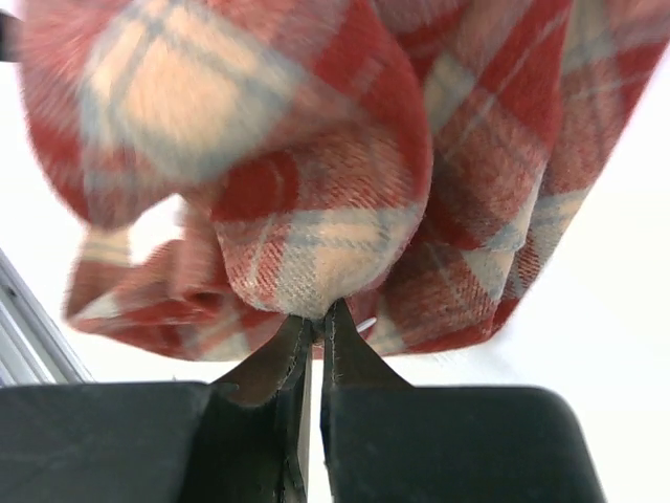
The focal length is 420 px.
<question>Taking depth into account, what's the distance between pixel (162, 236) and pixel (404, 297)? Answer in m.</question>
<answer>0.190 metres</answer>
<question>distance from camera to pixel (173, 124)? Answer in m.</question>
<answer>0.101 metres</answer>
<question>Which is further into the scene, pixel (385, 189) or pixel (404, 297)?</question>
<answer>Pixel (404, 297)</answer>
